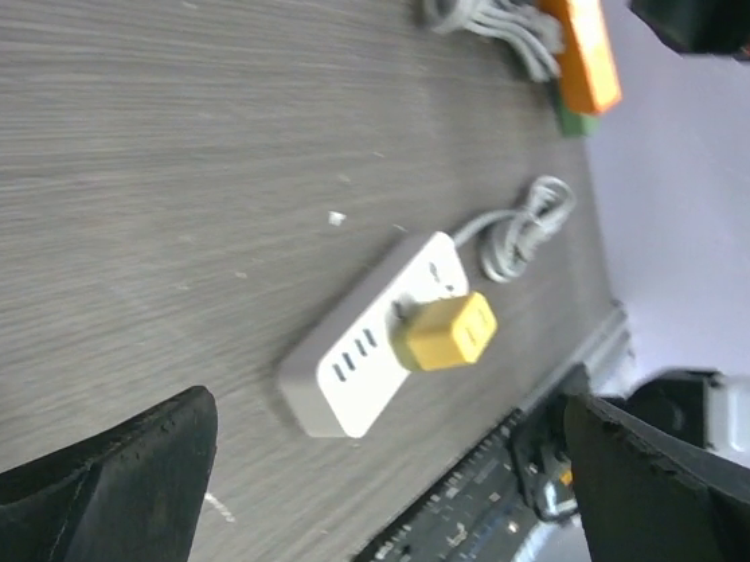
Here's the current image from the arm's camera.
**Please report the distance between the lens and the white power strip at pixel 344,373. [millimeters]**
About 299 mm from the camera.

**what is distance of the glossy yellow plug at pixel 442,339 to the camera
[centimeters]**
Roughly 30.7 cm.

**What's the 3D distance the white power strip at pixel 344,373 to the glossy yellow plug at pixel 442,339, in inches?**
My estimate is 2.1 in.

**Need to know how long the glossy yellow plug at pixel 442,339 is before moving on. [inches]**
Around 2.3 in, longest side.

